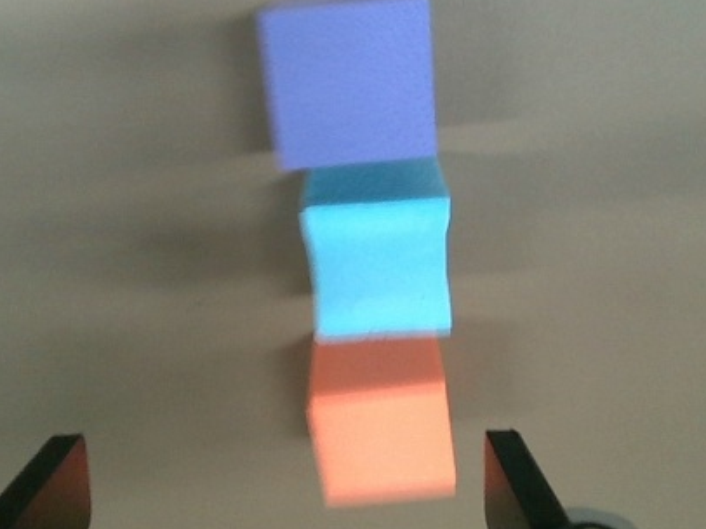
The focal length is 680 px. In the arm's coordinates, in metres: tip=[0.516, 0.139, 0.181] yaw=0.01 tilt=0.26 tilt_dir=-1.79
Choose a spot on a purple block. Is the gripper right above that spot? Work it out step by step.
Purple block: pixel (345, 56)
Going straight down, the gripper lands at: (318, 238)
Error right in the picture ≈ 0.012 m
Error up in the picture ≈ 0.075 m
Picture right, in the arm's axes = (cos(yaw), sin(yaw)) = (cos(0.01), sin(0.01)) = (1.000, 0.010)
Picture up, in the arm's axes = (-sin(yaw), cos(yaw)) = (-0.010, 1.000)
Move = error right × picture right + error up × picture up = 0.012 × (1.000, 0.010) + 0.075 × (-0.010, 1.000) = (0.011, 0.075) m
Target = tip + move = (0.516, 0.139) + (0.011, 0.075) = (0.527, 0.214) m
Distance to move = √(0.011² + 0.075²) = 0.076 m
Lined up (within 0.02 m)? 0.076 ≥ 0.02, so no
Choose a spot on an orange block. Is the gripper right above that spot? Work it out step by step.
Orange block: pixel (379, 420)
Going straight down, the gripper lands at: (318, 238)
Error right in the picture ≈ 0.026 m
Error up in the picture ≈ -0.091 m
Picture right, in the arm's axes = (cos(yaw), sin(yaw)) = (cos(0.01), sin(0.01)) = (1.000, 0.010)
Picture up, in the arm's axes = (-sin(yaw), cos(yaw)) = (-0.010, 1.000)
Move = error right × picture right + error up × picture up = 0.026 × (1.000, 0.010) + (-0.091) × (-0.010, 1.000) = (0.027, -0.091) m
Target = tip + move = (0.516, 0.139) + (0.027, -0.091) = (0.543, 0.048) m
Distance to move = √(0.027² + (-0.091)²) = 0.095 m
Lined up (within 0.02 m)? 0.095 ≥ 0.02, so no
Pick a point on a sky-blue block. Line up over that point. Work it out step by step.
Sky-blue block: pixel (374, 220)
Going straight down, the gripper lands at: (318, 238)
Error right in the picture ≈ 0.023 m
Error up in the picture ≈ 0.008 m
Picture right, in the arm's axes = (cos(yaw), sin(yaw)) = (cos(0.01), sin(0.01)) = (1.000, 0.010)
Picture up, in the arm's axes = (-sin(yaw), cos(yaw)) = (-0.010, 1.000)
Move = error right × picture right + error up × picture up = 0.023 × (1.000, 0.010) + 0.008 × (-0.010, 1.000) = (0.023, 0.008) m
Target = tip + move = (0.516, 0.139) + (0.023, 0.008) = (0.539, 0.147) m
Distance to move = √(0.023² + 0.008²) = 0.024 m
Lined up before moving (within 0.02 m)? 0.024 ≥ 0.02, so no
